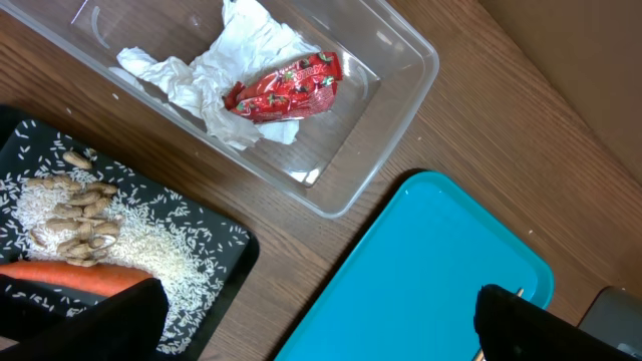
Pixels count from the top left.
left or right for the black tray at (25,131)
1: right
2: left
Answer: 2
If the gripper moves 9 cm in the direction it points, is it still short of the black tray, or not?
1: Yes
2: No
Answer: 1
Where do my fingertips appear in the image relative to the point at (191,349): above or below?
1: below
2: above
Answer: 2
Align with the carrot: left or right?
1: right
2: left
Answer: 2
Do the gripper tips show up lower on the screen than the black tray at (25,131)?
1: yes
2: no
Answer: 1
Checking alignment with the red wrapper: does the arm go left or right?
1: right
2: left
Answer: 2
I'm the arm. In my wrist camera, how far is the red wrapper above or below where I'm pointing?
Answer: 1.0 cm up
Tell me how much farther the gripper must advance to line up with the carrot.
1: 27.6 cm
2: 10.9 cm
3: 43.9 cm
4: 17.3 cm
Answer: 4
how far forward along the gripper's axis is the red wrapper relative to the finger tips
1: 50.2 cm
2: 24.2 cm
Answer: 2
